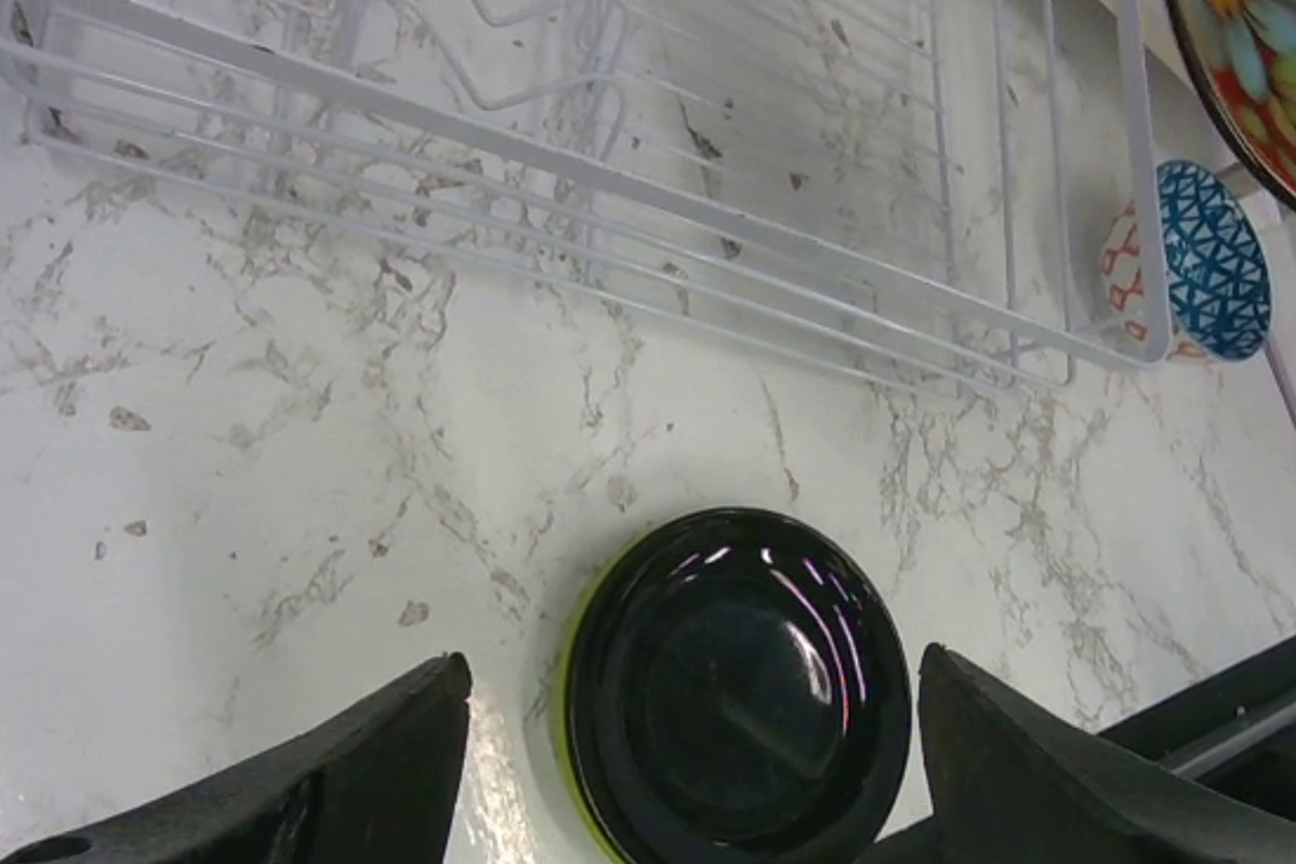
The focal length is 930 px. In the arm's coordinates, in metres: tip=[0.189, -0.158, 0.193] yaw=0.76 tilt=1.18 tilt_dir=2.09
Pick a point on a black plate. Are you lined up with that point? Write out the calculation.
Black plate: at (748, 747)
Where the gripper would land if lowered vertically: (417, 730)
Gap right in the image ≈ 0.125 m
Gap up in the image ≈ -0.004 m
Image right, in the arm's axes = (cos(yaw), sin(yaw)) = (cos(0.76), sin(0.76)) = (0.725, 0.689)
Image up, in the arm's axes = (-sin(yaw), cos(yaw)) = (-0.689, 0.725)
Move = gap right × image right + gap up × image up = 0.125 × (0.725, 0.689) + (-0.004) × (-0.689, 0.725) = (0.093, 0.083) m
Goal = tip + move = (0.189, -0.158) + (0.093, 0.083) = (0.282, -0.075) m
Length of the move = √(0.093² + 0.083²) = 0.125 m
Lined up (within 0.02 m)? 0.125 ≥ 0.02, so no
